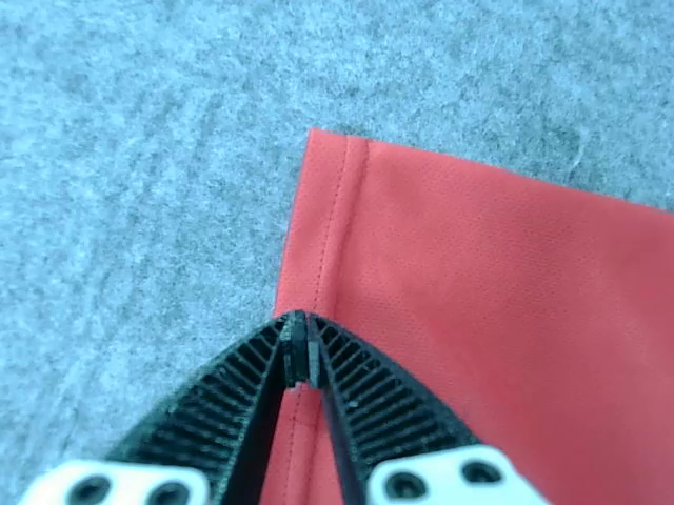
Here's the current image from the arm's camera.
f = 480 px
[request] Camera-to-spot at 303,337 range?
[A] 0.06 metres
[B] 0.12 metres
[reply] B
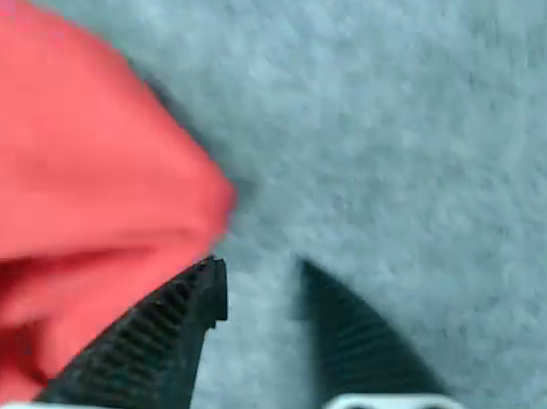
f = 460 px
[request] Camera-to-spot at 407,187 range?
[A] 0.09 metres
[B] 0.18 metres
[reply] B
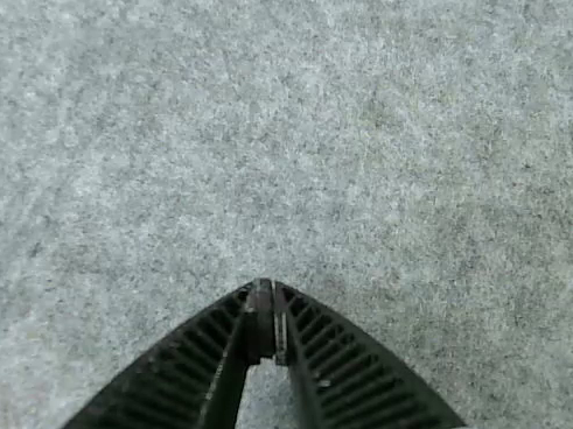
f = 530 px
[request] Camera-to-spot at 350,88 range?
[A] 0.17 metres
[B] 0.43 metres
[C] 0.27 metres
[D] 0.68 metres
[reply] A
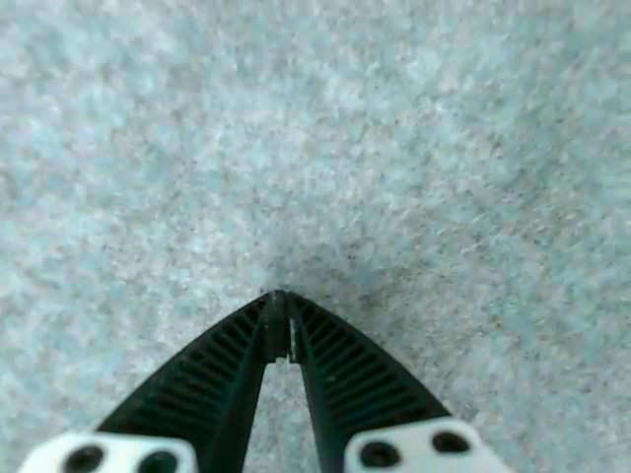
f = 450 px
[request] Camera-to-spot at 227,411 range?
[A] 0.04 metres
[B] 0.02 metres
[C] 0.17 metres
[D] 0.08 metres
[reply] D
